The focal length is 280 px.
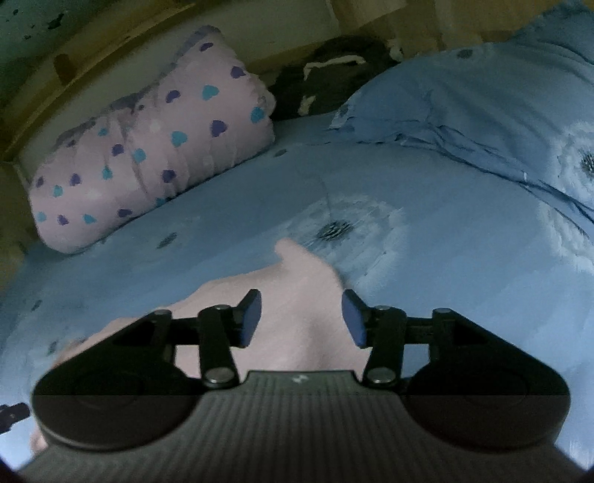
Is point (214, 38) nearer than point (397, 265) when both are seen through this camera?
No

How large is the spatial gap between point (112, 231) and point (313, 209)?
67.4 centimetres

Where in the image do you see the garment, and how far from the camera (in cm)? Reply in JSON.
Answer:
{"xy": [297, 294], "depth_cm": 25.7}

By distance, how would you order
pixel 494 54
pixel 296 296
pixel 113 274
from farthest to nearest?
pixel 113 274 > pixel 494 54 > pixel 296 296

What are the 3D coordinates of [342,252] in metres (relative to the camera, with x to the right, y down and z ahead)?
(0.045, 0.024, 0.307)

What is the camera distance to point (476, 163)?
12.76 inches

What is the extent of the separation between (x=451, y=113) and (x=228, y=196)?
47.3 cm

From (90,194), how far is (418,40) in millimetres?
1068

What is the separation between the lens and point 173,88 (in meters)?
0.597

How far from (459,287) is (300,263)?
157mm

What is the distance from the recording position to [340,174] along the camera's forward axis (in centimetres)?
46.6

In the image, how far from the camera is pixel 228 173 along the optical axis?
0.715m

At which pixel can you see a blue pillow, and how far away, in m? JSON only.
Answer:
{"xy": [483, 123], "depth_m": 0.323}

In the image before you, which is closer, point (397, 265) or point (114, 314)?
point (397, 265)

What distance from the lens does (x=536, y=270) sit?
18.1cm

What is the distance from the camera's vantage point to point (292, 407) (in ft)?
0.152

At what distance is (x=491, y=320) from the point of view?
17.4 centimetres

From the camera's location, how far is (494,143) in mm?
303

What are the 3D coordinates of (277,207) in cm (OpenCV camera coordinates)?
(-4.1, -3.8, 45.8)
